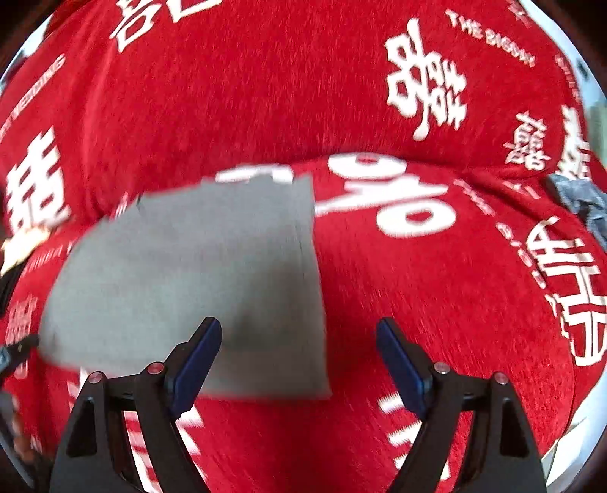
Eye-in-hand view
Give me the direct distance from point (342, 197) to point (266, 81). [inches] Just the number.
7.6
Guess how far point (260, 355) is from the lens. [inches] Just the number.
6.8
Tell me which of point (136, 150) and point (266, 81) is more distant from the lens.
point (136, 150)
Could you estimate how far point (321, 373) is from the camera (inches)? Just the number.
6.4
Identify whichever of point (314, 356) and point (342, 197) lies farther from the camera.
point (342, 197)
In this picture, how far from the camera is point (454, 325) (inches)? Just the number.
6.7
